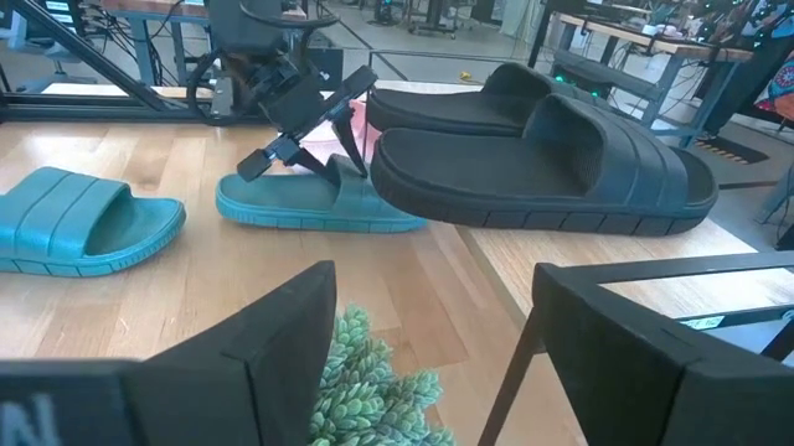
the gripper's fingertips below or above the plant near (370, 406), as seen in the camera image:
above
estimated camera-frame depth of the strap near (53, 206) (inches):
14
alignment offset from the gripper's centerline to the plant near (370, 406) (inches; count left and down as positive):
(1, 3)
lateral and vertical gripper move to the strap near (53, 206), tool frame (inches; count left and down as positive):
(12, 2)
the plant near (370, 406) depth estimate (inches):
6
